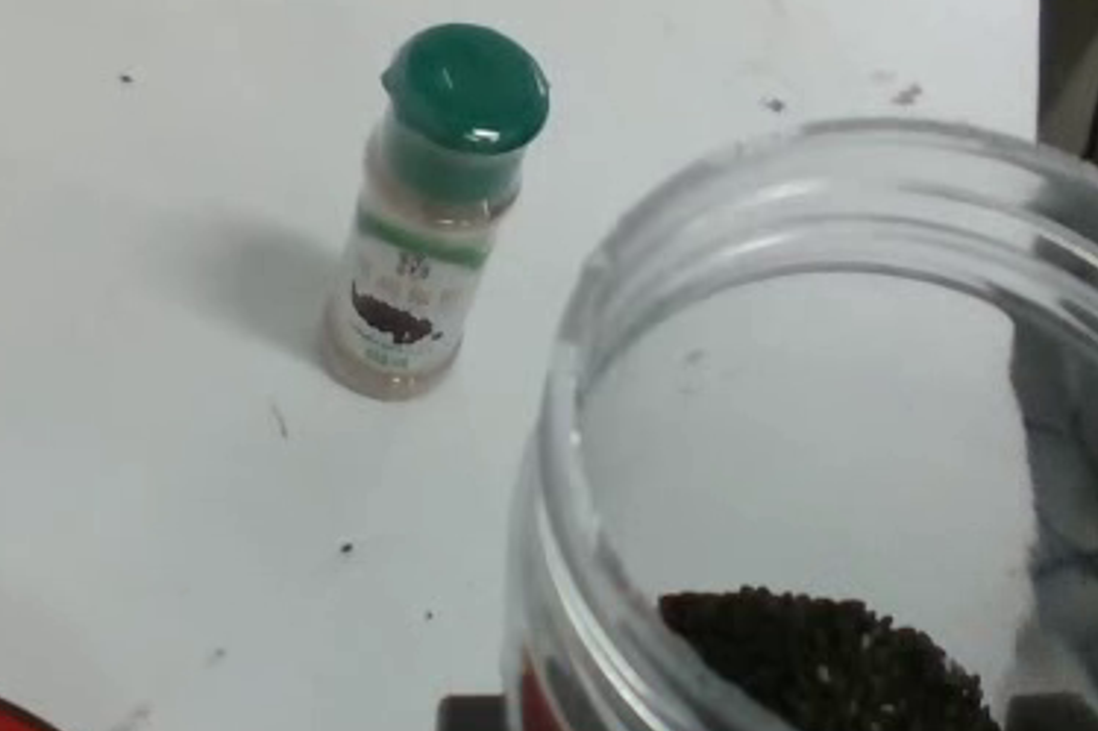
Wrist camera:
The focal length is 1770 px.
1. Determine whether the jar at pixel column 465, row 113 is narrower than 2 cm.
no
